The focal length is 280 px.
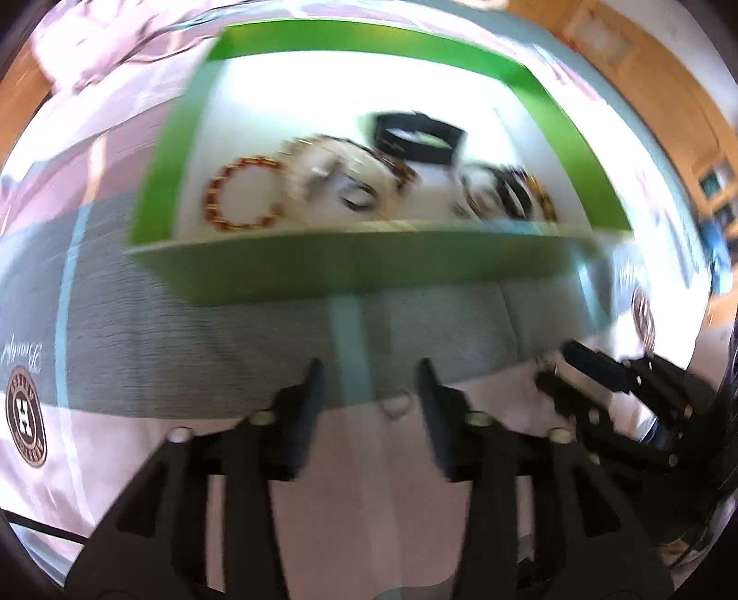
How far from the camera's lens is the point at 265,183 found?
6.43 inches

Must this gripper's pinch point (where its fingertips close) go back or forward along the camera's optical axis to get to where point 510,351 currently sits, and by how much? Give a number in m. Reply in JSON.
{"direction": "forward", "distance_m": 0.032}

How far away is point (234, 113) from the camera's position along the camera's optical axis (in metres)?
0.18

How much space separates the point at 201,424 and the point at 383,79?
0.967ft

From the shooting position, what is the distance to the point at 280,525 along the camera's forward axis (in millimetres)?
107

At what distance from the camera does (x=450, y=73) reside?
201 mm

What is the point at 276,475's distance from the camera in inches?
2.56

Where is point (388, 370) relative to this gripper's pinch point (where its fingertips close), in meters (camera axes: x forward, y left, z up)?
(0.015, -0.010, -0.005)

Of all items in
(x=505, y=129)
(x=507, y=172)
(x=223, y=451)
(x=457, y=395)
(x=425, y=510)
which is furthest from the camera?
(x=505, y=129)

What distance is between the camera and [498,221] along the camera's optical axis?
191 mm

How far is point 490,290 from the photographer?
0.563 ft

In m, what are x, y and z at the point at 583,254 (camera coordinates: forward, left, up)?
(0.143, -0.138, 0.025)

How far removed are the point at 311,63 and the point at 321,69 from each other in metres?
0.01

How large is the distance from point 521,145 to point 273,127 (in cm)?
22.9

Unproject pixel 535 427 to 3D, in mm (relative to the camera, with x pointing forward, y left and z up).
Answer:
(150, -110, -88)

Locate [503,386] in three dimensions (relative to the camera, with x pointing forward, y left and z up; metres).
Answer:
(0.154, -0.083, -0.057)

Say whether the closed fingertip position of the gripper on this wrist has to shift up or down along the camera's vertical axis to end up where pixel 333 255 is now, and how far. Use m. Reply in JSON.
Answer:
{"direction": "up", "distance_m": 0.049}

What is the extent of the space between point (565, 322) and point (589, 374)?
0.164ft

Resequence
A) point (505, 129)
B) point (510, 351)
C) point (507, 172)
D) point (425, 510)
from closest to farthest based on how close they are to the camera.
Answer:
1. point (425, 510)
2. point (510, 351)
3. point (507, 172)
4. point (505, 129)

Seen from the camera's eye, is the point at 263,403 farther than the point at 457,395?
Yes

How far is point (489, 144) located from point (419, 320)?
185mm

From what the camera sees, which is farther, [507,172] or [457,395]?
[507,172]

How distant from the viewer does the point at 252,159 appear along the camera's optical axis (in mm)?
164

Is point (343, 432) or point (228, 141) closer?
point (343, 432)

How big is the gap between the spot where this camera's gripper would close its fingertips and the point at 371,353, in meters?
0.02

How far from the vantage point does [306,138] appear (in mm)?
177

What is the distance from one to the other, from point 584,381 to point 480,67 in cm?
29.4
